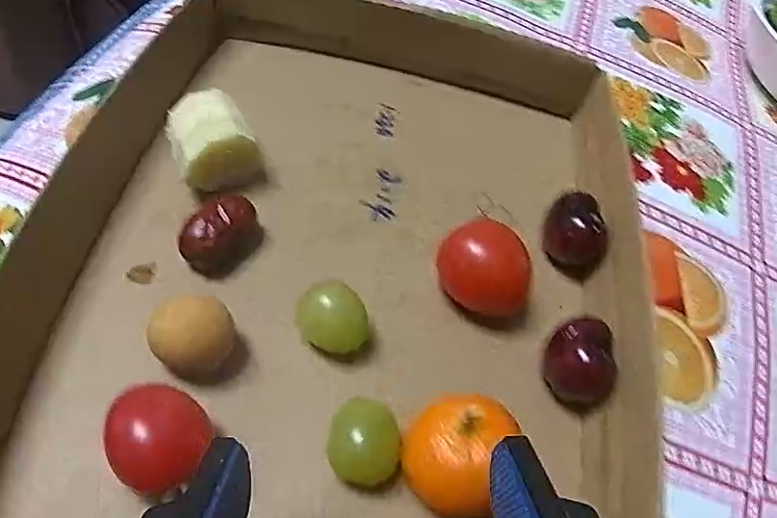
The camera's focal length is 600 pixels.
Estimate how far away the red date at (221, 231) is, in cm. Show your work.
Actual span ≈ 3.1 cm
Edge pixels: (187, 262), (252, 205)
Span in pixels = √((252 - 187)² + (262 - 205)²) = 86 px
Distance from the camera = focal length · actual span / span in pixels = 600 · 3.1 / 86 = 21.6 cm
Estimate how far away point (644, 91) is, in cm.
31.8
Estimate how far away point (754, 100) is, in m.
0.340
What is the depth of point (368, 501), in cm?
17.4
